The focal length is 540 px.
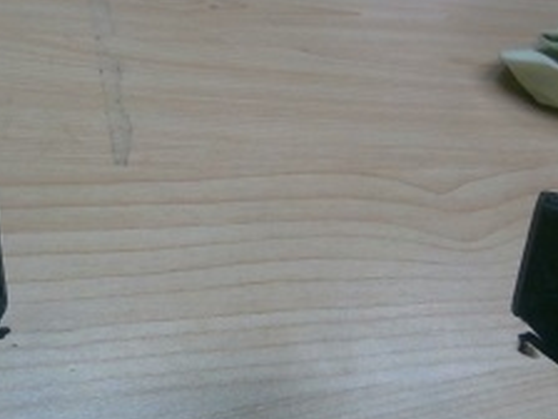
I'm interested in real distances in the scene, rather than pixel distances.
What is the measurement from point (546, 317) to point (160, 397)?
0.085 meters

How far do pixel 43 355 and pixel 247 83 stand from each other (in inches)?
6.23

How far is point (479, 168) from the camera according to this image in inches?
9.41

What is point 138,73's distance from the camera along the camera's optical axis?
0.234 meters

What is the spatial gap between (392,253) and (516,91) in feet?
0.550

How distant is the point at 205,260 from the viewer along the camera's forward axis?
165 mm

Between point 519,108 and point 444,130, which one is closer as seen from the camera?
point 444,130

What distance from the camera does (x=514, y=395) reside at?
15.8 centimetres

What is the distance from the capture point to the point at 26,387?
0.122 meters

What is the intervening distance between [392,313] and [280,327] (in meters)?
0.036

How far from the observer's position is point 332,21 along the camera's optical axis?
325 mm

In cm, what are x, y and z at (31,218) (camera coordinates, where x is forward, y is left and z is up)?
(15.9, 7.7, -0.3)

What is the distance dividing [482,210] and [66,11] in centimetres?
21.6

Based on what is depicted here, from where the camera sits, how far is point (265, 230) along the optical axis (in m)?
0.181

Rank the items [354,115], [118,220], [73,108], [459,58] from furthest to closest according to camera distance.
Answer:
[459,58]
[354,115]
[73,108]
[118,220]

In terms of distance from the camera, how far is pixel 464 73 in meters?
0.310

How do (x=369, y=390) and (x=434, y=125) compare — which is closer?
(x=369, y=390)

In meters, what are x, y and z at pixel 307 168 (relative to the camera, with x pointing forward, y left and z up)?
(0.211, -0.010, 0.016)

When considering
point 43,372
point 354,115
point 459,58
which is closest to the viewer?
point 43,372

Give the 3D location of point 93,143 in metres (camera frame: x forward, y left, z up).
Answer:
(0.192, 0.068, 0.024)

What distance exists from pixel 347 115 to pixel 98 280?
0.141 metres

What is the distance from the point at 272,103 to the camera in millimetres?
240

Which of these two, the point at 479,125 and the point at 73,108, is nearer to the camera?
the point at 73,108
